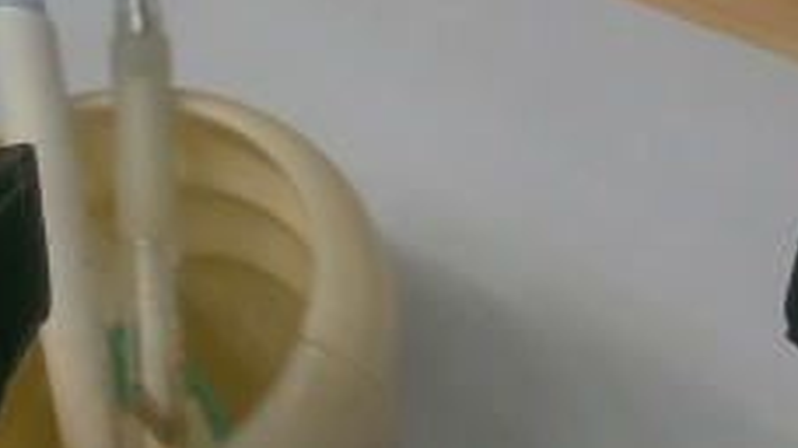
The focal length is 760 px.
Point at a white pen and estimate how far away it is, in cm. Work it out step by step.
Location: (155, 264)
Endpoints: (117, 221), (176, 218)
Size in pixels = √((176 − 117)² + (221 − 218)²) = 59 px
True size ≈ 1.1 cm
Depth = focal length × true size / size in pixels = 760 × 1.1 / 59 = 14.2 cm
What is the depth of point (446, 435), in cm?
20.4
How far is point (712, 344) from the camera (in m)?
0.217
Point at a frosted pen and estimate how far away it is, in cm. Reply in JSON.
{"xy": [15, 26], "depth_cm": 13.2}
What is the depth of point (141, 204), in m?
0.147
